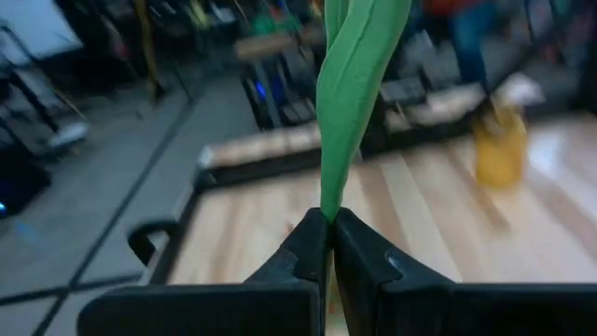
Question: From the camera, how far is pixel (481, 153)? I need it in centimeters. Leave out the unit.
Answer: 42.6

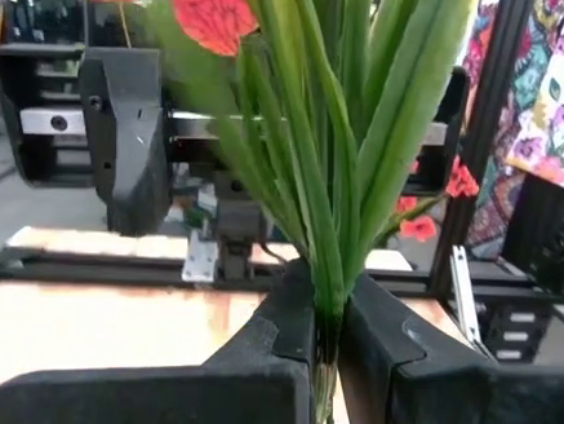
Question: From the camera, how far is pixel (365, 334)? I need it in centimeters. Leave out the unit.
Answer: 7.0

